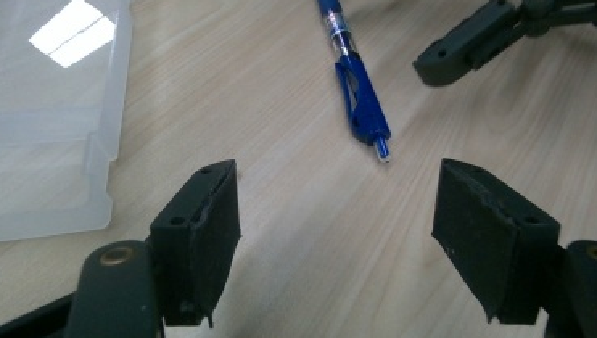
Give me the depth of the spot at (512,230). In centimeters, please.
6.7 centimeters.
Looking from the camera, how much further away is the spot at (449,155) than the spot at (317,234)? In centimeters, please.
2.6 centimeters.
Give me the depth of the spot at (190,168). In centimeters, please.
14.4 centimeters.
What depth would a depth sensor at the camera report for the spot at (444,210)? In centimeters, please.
9.3 centimeters.
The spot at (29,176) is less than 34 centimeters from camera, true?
Yep.
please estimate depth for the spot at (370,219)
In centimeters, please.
14.0 centimeters.
